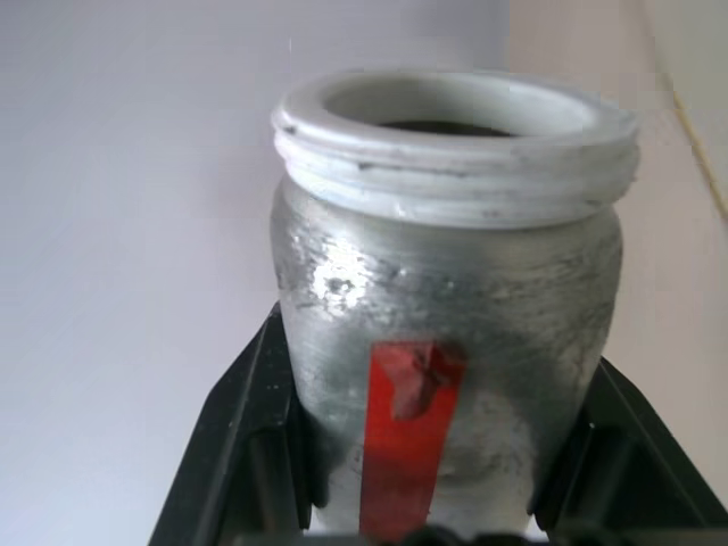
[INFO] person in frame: No
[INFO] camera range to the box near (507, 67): Not in the image
